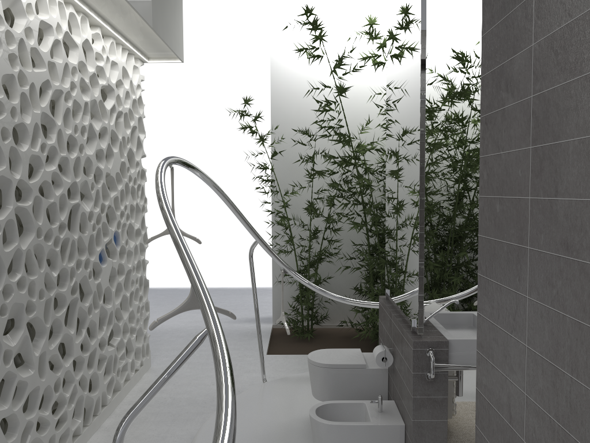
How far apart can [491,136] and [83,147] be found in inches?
119

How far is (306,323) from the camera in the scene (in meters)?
6.97

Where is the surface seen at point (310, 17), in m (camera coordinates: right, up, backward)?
(0.21, 2.68, -6.72)

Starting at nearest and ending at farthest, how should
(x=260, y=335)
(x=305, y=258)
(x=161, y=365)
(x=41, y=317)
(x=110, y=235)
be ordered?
(x=41, y=317) → (x=110, y=235) → (x=260, y=335) → (x=161, y=365) → (x=305, y=258)

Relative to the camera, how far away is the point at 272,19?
6.73m

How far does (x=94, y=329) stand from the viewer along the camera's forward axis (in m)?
3.92

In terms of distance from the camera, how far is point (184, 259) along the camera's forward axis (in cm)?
246

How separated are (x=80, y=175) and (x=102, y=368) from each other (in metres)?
1.54

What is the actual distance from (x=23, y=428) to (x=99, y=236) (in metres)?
1.55

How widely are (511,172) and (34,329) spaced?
9.36ft

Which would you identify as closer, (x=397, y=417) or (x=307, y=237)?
(x=397, y=417)

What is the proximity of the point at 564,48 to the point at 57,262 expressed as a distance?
10.2 feet

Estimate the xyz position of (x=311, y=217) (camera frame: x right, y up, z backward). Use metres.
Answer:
(0.23, 0.06, -6.88)

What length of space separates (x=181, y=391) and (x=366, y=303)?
1873 mm

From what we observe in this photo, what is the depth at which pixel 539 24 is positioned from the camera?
130cm

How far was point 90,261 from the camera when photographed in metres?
3.80

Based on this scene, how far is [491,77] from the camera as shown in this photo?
163 cm

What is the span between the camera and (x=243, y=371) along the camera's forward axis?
17.0ft

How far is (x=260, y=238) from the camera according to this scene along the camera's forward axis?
4655mm

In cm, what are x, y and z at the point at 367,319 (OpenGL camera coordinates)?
(86, -116, -605)

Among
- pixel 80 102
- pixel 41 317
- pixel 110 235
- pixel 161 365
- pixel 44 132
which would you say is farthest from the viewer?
pixel 161 365

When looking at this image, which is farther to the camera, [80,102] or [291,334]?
[291,334]

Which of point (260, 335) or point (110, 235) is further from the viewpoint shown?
point (260, 335)
